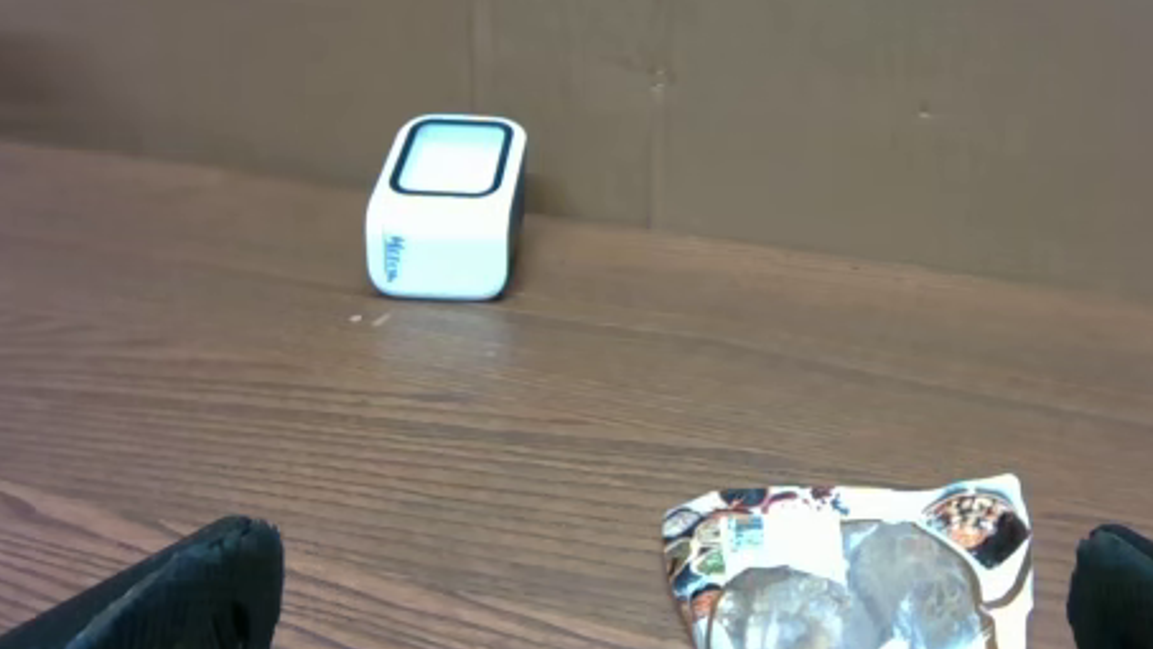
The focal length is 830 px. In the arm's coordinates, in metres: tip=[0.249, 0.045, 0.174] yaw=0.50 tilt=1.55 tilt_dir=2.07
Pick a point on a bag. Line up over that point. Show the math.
Bag: pixel (864, 596)
Going straight down, the gripper lands: below the picture
Error right in the picture ≈ 0.073 m
Error up in the picture ≈ 0.140 m
Picture right, in the arm's axes = (cos(yaw), sin(yaw)) = (cos(0.50), sin(0.50)) = (0.878, 0.479)
Picture up, in the arm's axes = (-sin(yaw), cos(yaw)) = (-0.479, 0.878)
Move = error right * picture right + error up * picture up = 0.073 * (0.878, 0.479) + 0.140 * (-0.479, 0.878) = (-0.003, 0.158) m
New position = tip + move = (0.249, 0.045) + (-0.003, 0.158) = (0.246, 0.203) m
Distance to move = sqrt((-0.003)^2 + 0.158^2) = 0.158 m
Lined up before moving (within 0.02 m)? 0.158 >= 0.02, so no
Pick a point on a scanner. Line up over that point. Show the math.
Scanner: pixel (446, 209)
Going straight down, the gripper lands: below the picture
Error right in the picture ≈ -0.140 m
Error up in the picture ≈ 0.406 m
Picture right, in the arm's axes = (cos(yaw), sin(yaw)) = (cos(0.50), sin(0.50)) = (0.878, 0.479)
Picture up, in the arm's axes = (-sin(yaw), cos(yaw)) = (-0.479, 0.878)
Move = error right * picture right + error up * picture up = -0.140 * (0.878, 0.479) + 0.406 * (-0.479, 0.878) = (-0.317, 0.289) m
New position = tip + move = (0.249, 0.045) + (-0.317, 0.289) = (-0.068, 0.334) m
Distance to move = sqrt((-0.317)^2 + 0.289^2) = 0.429 m
Lined up before moving (within 0.02 m)? 0.429 >= 0.02, so no
